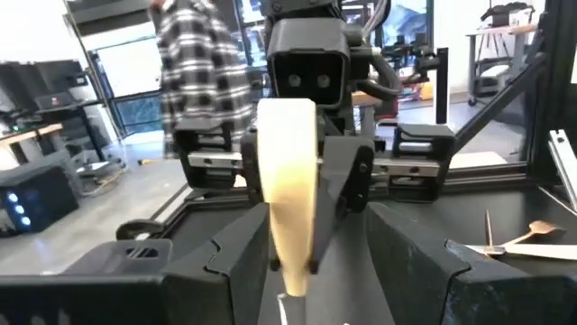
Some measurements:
[request] The knife at column 560, row 252: nearer than 0.3 m to the end effector's fingertips?
a: Yes
b: No
[reply] b
